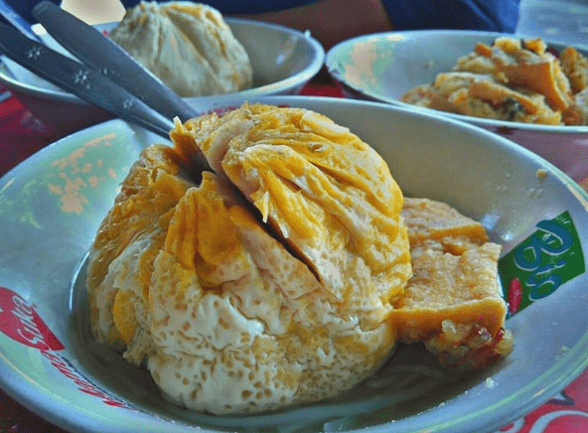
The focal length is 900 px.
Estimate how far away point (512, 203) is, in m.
0.305
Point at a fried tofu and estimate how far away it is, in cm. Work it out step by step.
Pixel: (452, 287)
Opposite edges: (430, 200), (470, 366)
Apparent span = √((470 − 430)² + (366 − 200)²) = 171 px
Real span ≈ 5.0 cm
Distance from the camera = focal length × real span ÷ apparent span = 900 × 5.0 ÷ 171 = 26.3 cm
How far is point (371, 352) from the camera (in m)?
0.254
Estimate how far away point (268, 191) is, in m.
0.238
